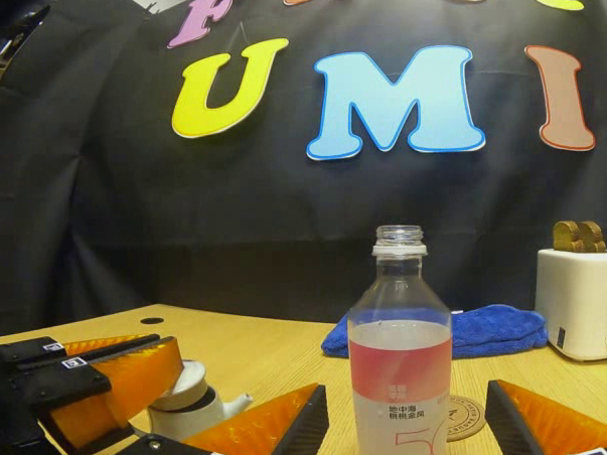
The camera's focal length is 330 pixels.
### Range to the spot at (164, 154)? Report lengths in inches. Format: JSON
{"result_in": 30.8}

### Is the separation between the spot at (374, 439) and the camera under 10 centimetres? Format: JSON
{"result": false}

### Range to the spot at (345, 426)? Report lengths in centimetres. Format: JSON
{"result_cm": 23.4}

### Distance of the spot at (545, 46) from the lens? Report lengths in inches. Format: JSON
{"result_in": 18.4}

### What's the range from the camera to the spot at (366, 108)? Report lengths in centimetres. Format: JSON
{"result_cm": 59.1}

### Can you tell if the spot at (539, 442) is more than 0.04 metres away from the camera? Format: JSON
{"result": true}

